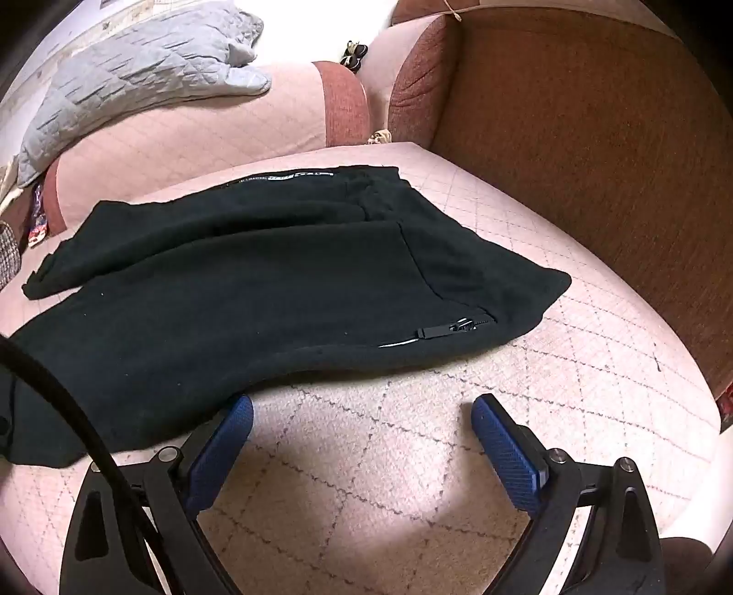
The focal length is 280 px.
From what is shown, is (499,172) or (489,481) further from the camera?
(499,172)

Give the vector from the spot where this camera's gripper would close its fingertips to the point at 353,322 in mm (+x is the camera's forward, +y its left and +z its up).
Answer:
(12, 5, 32)

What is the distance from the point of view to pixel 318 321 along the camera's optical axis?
0.465ft

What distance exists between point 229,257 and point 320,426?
0.373 ft

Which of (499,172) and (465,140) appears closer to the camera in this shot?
(499,172)

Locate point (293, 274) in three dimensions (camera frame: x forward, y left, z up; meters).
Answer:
(0.160, 0.040, 0.023)

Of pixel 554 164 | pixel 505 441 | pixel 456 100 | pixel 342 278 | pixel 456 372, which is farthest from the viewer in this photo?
pixel 456 100

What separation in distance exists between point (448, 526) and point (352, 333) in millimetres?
98

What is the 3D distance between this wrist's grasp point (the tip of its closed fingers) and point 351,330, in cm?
3.1

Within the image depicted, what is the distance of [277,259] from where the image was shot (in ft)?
0.529

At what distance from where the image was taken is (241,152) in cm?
44.5

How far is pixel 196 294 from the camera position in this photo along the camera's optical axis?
0.143 metres

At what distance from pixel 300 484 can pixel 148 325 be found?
11.9cm

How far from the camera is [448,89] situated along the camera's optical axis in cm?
48.6

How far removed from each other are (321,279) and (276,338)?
0.047 metres

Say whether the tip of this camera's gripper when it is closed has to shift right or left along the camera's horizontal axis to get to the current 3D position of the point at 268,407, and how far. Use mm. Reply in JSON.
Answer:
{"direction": "left", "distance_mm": 43}

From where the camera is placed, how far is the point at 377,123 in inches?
21.03

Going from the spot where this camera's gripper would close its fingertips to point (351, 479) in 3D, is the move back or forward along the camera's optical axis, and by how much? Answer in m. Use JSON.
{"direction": "back", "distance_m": 0.034}

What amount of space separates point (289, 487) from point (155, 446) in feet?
0.225

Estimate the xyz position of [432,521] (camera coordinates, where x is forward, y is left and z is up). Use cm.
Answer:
(8.2, -2.6, -7.8)

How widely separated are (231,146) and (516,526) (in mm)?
629

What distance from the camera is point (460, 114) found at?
1.586 ft

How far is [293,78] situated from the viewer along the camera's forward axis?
0.456 m

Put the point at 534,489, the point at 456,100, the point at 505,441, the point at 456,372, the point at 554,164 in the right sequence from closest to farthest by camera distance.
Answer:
the point at 534,489 → the point at 505,441 → the point at 456,372 → the point at 554,164 → the point at 456,100

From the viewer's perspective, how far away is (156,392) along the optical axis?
3.97 inches

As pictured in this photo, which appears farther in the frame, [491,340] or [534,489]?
[491,340]

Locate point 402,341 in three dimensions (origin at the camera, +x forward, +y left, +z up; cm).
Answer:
(13.3, -1.9, -1.3)
